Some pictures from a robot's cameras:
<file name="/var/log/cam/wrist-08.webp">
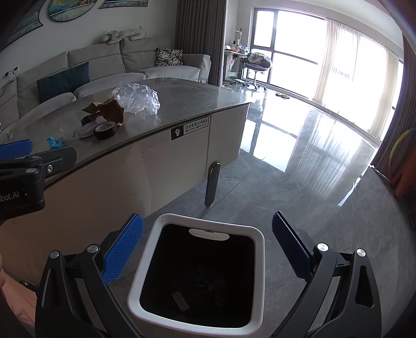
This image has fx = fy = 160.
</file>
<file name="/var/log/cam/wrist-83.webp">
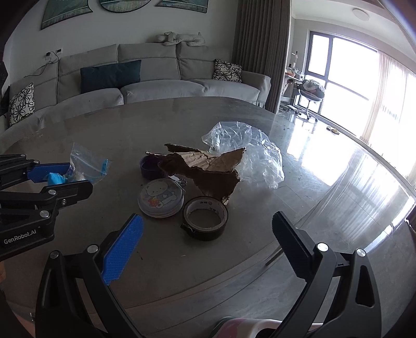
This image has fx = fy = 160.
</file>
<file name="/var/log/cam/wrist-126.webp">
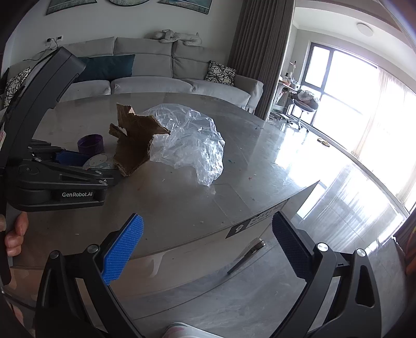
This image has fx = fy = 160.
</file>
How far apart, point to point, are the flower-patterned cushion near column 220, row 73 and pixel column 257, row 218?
2023 mm
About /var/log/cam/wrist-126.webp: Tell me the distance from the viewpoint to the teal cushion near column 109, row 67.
1058 mm
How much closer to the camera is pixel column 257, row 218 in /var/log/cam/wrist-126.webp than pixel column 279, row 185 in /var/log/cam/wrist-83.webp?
43 mm
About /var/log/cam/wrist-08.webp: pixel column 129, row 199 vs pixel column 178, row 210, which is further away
pixel column 178, row 210
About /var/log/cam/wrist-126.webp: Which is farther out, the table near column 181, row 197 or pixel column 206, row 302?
pixel column 206, row 302
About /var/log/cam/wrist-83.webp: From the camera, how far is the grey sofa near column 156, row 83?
1206 mm
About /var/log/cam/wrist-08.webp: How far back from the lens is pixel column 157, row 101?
331 mm
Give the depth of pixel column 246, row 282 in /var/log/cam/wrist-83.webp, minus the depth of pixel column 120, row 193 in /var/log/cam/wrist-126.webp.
282 mm
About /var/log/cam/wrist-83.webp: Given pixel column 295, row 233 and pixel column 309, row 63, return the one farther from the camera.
pixel column 309, row 63
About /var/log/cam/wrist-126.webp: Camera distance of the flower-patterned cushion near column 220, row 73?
1746 mm
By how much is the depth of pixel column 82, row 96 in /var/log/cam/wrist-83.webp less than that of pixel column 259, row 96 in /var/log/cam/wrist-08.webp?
1489 mm
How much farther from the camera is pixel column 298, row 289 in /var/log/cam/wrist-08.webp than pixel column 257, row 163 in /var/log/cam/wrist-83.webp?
162 mm
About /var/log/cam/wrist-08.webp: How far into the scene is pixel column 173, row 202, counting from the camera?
656 mm
